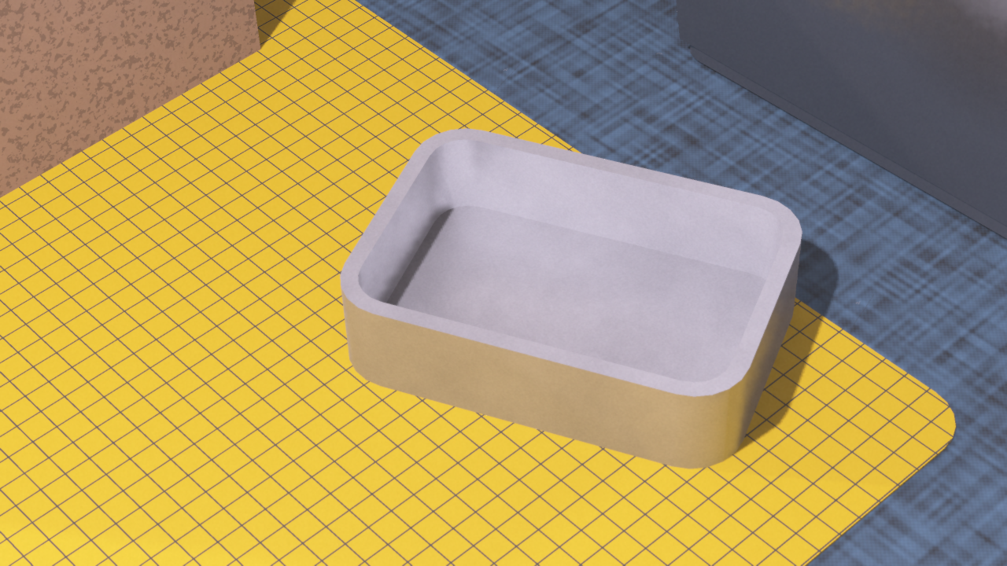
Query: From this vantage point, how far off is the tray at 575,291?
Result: 69.0cm
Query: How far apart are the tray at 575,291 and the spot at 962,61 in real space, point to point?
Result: 14.8cm
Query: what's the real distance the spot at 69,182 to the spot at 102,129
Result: 2.6cm
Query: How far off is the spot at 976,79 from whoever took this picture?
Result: 66.1cm
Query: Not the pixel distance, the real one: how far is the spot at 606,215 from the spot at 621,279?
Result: 2.4cm
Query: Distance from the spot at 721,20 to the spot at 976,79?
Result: 11.9cm
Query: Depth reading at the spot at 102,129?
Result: 75.4cm
